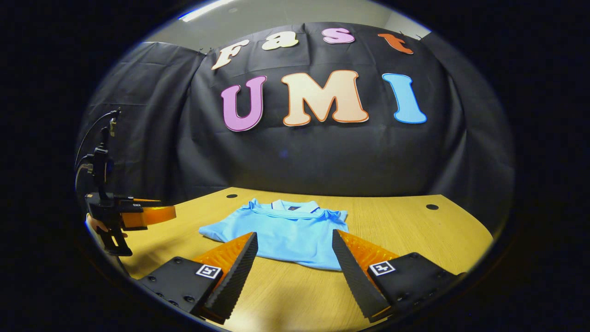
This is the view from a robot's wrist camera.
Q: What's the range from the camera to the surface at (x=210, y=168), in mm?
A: 740 mm
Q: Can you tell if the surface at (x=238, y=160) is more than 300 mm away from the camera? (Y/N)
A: Y
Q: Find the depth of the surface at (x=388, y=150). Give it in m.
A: 0.512 m
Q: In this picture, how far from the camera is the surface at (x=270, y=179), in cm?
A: 68.9 cm
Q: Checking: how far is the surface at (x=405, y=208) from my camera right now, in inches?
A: 15.6 in
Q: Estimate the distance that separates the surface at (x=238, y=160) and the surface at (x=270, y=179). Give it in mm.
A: 203 mm
